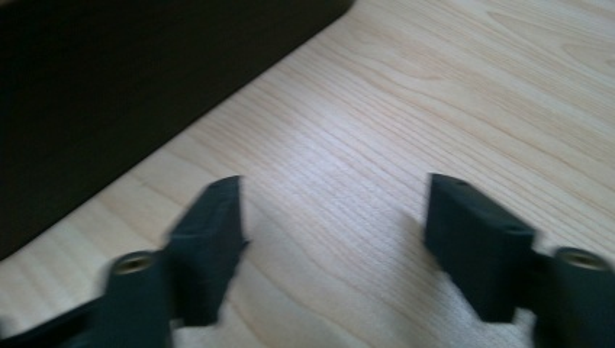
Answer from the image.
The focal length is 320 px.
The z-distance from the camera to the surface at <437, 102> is 0.14 m.
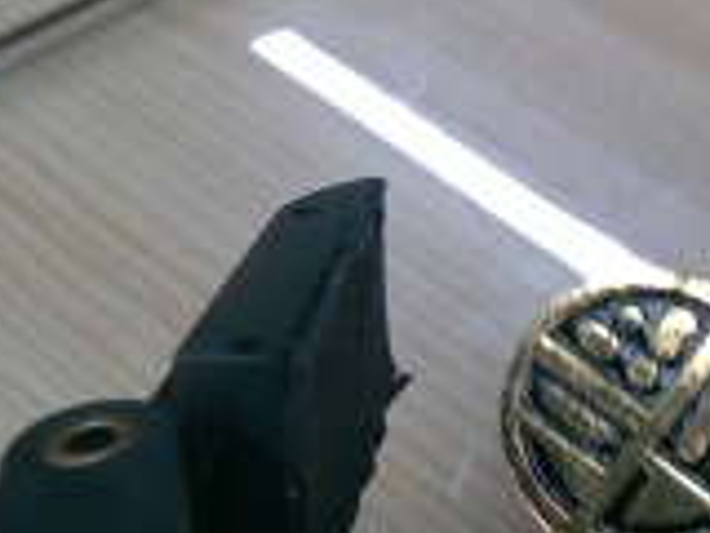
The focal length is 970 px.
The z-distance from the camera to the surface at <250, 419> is 0.07 m.
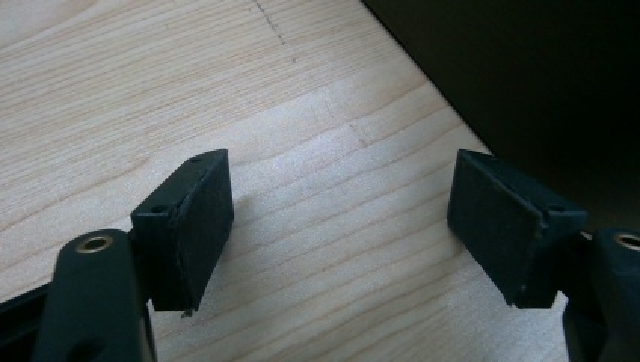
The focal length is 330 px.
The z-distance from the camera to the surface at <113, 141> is 0.11 m.
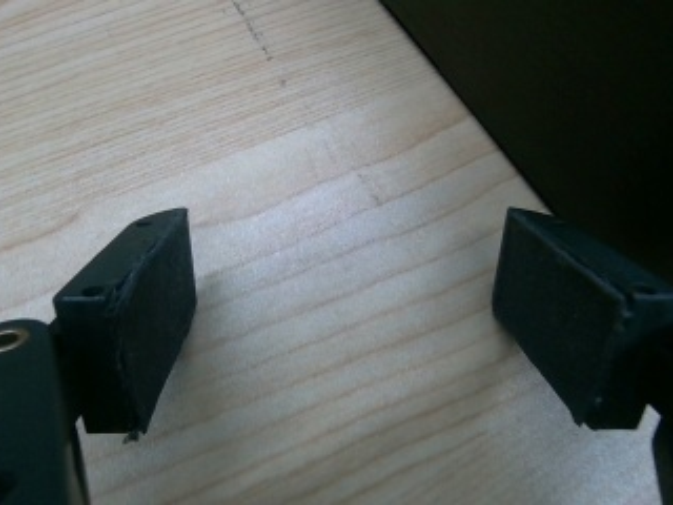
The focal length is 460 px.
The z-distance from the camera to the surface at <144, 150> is 0.12 m.
